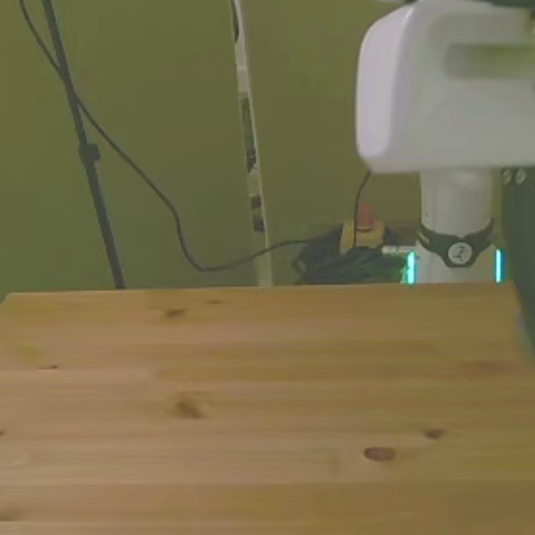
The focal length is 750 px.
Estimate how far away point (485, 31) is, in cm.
32.7
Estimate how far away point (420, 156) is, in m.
0.328
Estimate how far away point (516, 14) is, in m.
0.324
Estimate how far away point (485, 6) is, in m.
0.315
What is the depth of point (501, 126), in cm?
34.0
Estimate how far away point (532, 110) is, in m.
0.344
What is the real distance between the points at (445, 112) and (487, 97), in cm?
2.3
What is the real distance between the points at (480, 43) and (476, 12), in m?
0.017
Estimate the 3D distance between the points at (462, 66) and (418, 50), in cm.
2.5
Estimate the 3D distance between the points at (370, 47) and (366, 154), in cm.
4.5
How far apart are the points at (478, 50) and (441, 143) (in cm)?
4.5
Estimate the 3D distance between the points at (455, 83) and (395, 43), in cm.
3.5
